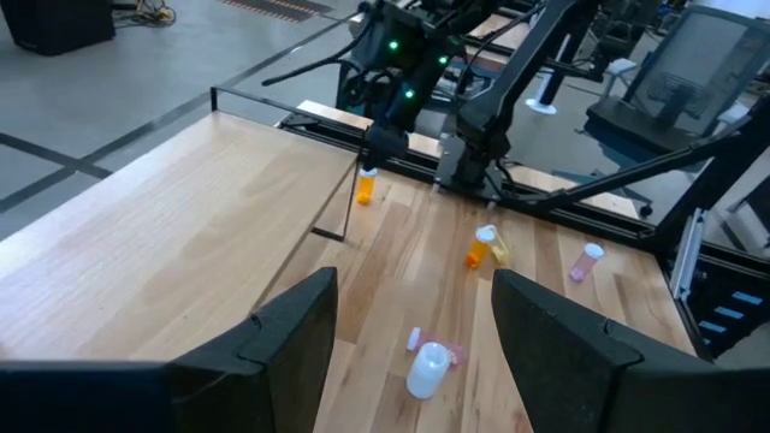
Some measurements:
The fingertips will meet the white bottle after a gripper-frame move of 3.2 centimetres right, 20.7 centimetres down and 21.6 centimetres forward.
